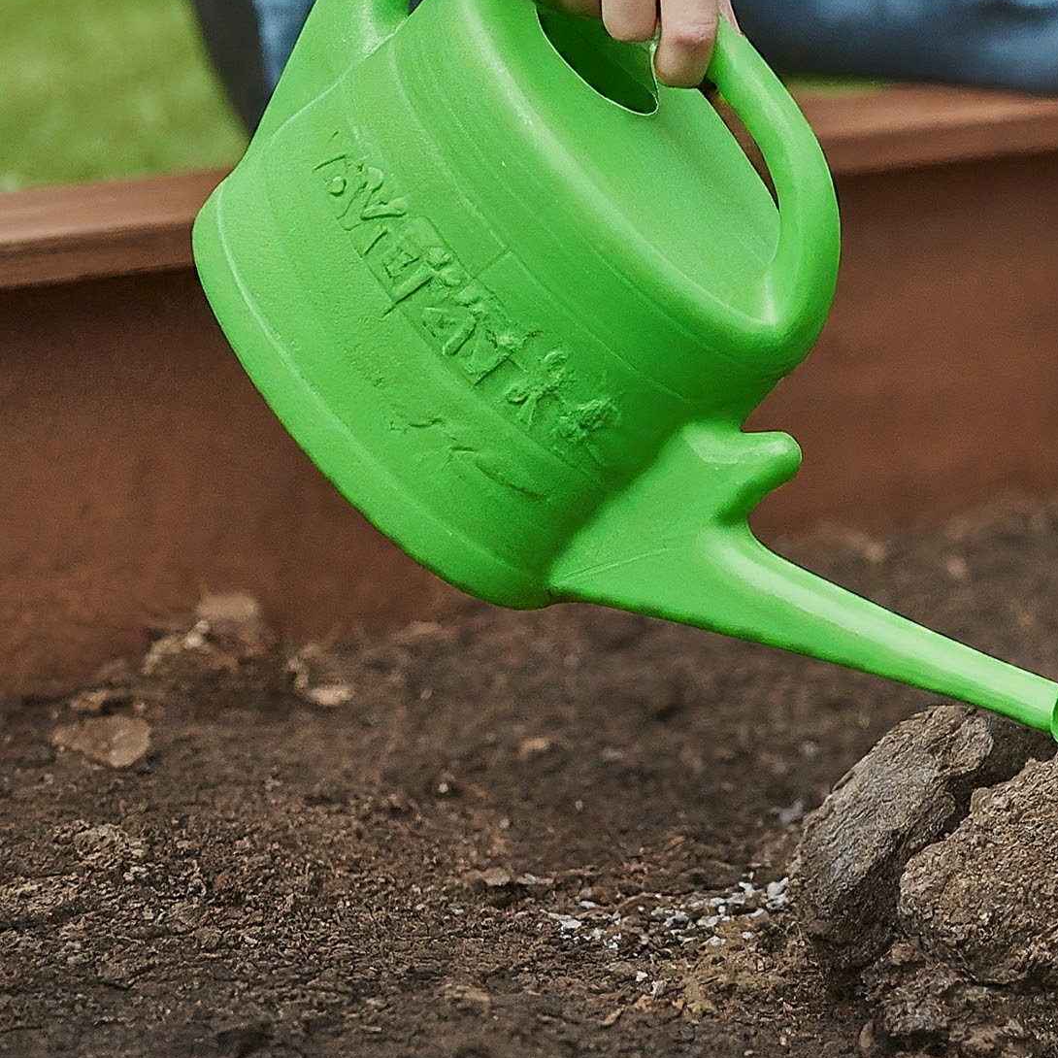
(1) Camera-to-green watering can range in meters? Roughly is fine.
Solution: Roughly 1.2 meters
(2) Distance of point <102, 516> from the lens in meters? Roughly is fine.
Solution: Roughly 1.5 meters
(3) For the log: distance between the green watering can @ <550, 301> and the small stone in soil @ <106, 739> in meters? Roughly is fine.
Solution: Roughly 0.4 meters
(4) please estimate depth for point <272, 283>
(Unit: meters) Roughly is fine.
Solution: Roughly 1.2 meters
